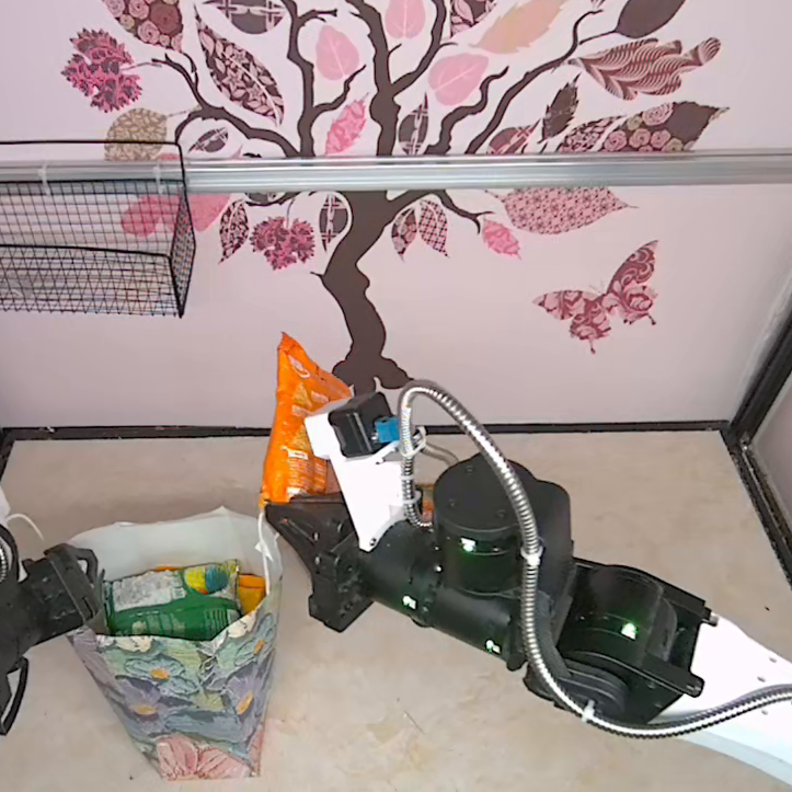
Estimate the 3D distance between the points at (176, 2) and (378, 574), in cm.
66.5
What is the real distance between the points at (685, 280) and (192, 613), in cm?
82.3
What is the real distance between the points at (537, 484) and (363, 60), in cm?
65.4
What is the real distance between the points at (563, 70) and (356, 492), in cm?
65.4
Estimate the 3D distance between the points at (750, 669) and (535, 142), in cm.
73.3
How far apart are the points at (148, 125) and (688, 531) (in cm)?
87.7
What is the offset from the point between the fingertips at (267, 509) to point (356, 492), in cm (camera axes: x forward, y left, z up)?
-9.2, -6.2, 1.1
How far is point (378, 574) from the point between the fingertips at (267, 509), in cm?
11.7
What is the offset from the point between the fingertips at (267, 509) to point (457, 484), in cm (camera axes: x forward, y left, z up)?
-15.1, -11.5, 1.5
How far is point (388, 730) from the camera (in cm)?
92.5
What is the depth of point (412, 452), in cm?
46.8
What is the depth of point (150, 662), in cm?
73.2
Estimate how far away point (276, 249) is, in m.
1.05
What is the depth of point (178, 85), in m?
0.88
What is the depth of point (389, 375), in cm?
120.8
